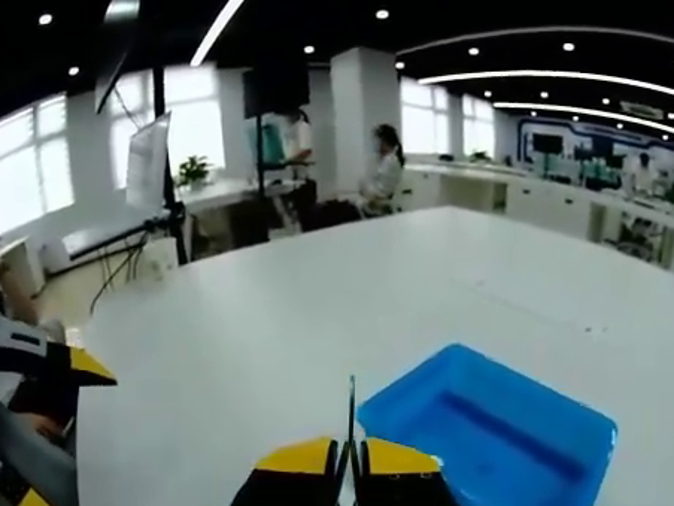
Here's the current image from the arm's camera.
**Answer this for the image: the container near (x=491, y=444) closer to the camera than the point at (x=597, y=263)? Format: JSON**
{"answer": true}

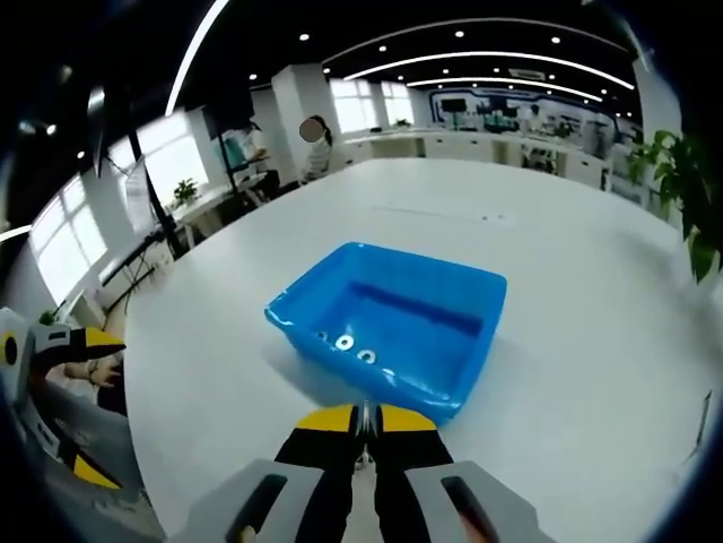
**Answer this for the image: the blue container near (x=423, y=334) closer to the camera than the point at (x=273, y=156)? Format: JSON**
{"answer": true}

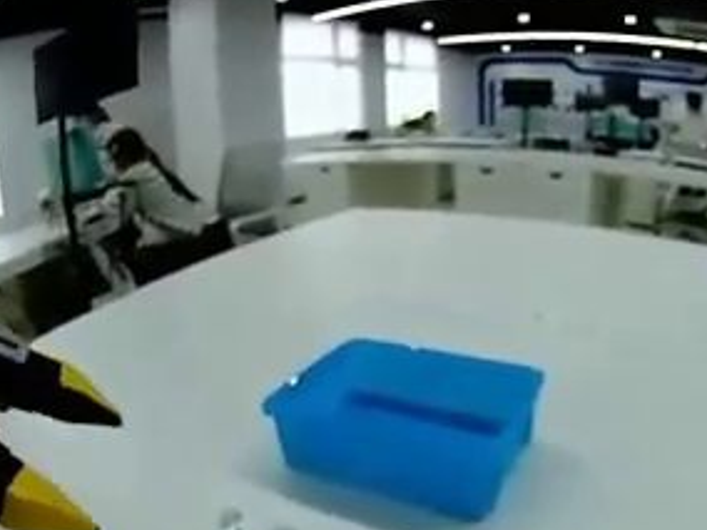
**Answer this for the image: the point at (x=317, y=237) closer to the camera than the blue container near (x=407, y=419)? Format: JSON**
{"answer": false}

